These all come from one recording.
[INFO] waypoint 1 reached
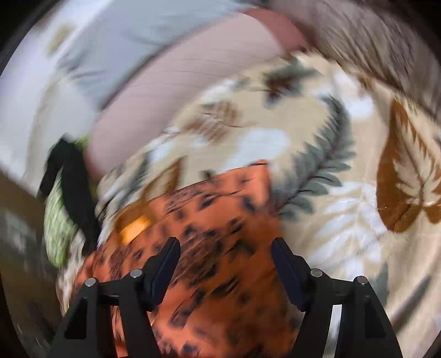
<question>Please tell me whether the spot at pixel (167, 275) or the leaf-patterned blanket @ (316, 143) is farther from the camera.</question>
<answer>Checking the spot at pixel (167, 275) against the leaf-patterned blanket @ (316, 143), the farther from the camera turns out to be the leaf-patterned blanket @ (316, 143).</answer>
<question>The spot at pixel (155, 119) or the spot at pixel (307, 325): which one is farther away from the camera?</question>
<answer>Between the spot at pixel (155, 119) and the spot at pixel (307, 325), the object deeper in the scene is the spot at pixel (155, 119).</answer>
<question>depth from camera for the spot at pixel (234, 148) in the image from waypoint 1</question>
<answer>The estimated depth of the spot at pixel (234, 148) in the image from waypoint 1 from the camera is 0.264 m.</answer>
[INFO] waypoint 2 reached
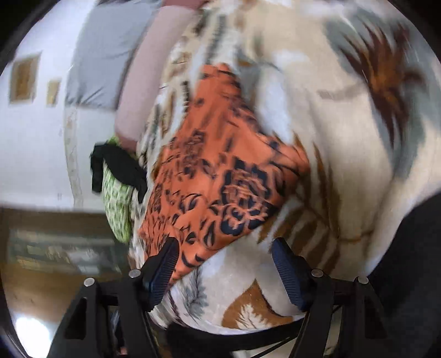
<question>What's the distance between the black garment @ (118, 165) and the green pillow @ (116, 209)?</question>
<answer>The distance from the black garment @ (118, 165) to the green pillow @ (116, 209) is 0.236 m.</answer>
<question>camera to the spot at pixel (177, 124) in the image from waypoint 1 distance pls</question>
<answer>By my estimate, the spot at pixel (177, 124) in the image from waypoint 1 is 0.365 m from the camera.</answer>
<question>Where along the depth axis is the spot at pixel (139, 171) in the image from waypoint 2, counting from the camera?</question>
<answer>The distance from the camera to the spot at pixel (139, 171) in the image from waypoint 2 is 0.668 m.</answer>
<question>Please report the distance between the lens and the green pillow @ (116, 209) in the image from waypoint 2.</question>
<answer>The green pillow @ (116, 209) in the image from waypoint 2 sits 0.753 m from the camera.</answer>
